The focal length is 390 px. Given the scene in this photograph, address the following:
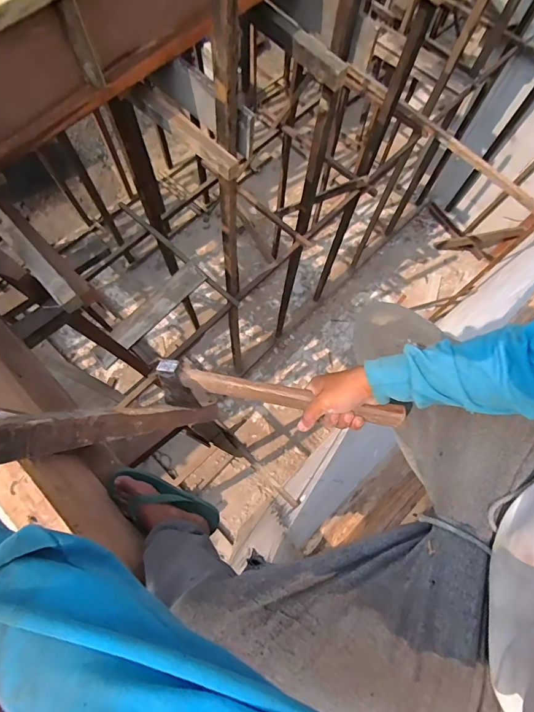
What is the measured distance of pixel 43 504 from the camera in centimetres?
52.1

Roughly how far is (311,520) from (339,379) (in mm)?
1086

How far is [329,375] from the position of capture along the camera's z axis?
50.3cm

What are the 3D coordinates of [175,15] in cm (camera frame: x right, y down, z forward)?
(-26.2, -97.1, 112.5)

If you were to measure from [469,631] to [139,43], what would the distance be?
5.003ft

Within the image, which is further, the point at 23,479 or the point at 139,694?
the point at 23,479

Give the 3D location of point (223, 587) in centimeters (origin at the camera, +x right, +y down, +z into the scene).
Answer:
(-5.2, 27.8, 45.8)

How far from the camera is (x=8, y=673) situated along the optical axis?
210 mm

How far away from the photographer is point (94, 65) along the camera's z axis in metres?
1.030

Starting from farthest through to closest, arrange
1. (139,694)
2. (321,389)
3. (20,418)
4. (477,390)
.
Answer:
(321,389) → (477,390) → (20,418) → (139,694)

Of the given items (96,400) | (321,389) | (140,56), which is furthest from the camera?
(96,400)

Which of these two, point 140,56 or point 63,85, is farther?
point 140,56

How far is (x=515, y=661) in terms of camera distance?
0.337m

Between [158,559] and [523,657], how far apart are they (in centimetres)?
48.6

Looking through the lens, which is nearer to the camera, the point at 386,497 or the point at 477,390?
the point at 477,390

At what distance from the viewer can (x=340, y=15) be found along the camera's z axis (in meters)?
1.280

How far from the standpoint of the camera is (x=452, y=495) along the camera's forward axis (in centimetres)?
45.6

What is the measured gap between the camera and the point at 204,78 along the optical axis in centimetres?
115.6

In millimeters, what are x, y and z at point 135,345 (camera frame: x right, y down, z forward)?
(-712, -52, 2104)

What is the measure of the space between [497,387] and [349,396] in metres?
0.158

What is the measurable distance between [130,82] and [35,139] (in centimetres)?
33.7

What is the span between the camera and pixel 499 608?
36.0 cm

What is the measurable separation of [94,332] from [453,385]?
1262 millimetres
